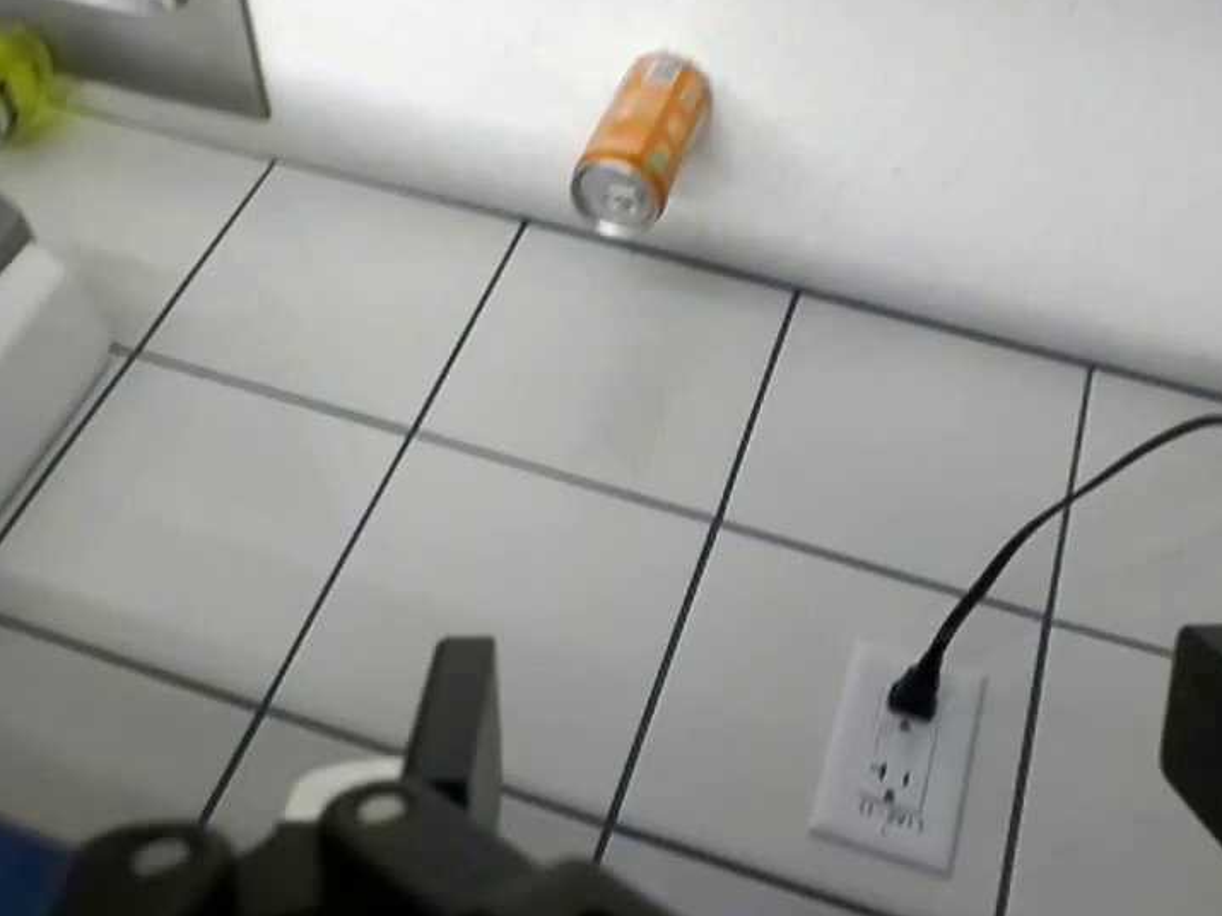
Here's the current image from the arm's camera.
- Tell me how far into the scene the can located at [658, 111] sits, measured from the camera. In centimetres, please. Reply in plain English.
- The range from the camera to the can located at [658, 111] is 71.6 cm.
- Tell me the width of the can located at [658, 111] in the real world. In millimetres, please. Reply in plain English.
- The estimated width of the can located at [658, 111] is 53 mm.
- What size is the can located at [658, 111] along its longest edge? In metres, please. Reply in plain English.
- From one end to the other, the can located at [658, 111] is roughly 0.114 m.
